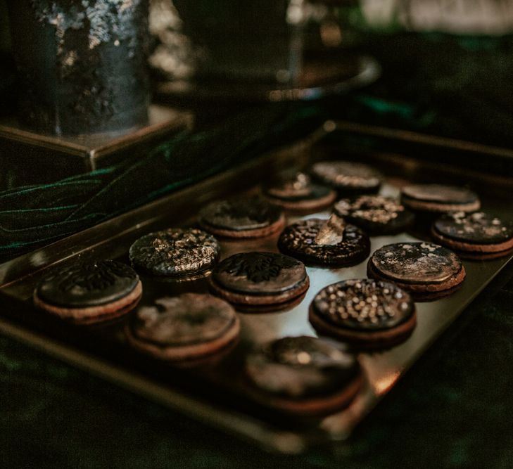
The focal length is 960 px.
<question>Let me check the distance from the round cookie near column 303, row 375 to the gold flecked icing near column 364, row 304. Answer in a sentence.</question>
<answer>The estimated distance from the gold flecked icing near column 364, row 304 to the round cookie near column 303, row 375 is 8.9 cm.</answer>
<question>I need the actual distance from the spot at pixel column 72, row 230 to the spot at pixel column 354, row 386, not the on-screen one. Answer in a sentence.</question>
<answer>The actual distance between the spot at pixel column 72, row 230 and the spot at pixel column 354, row 386 is close to 23.9 cm.</answer>
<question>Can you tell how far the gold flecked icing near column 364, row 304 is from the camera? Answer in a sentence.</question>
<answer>In camera coordinates, the gold flecked icing near column 364, row 304 has a depth of 59.0 cm.</answer>
